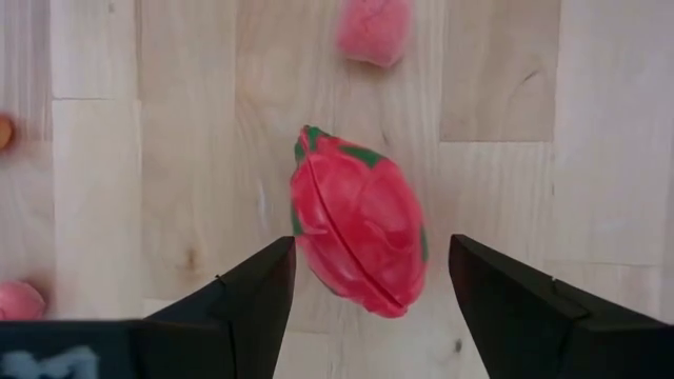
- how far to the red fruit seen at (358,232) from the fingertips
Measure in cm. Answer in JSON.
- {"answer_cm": 0.7}
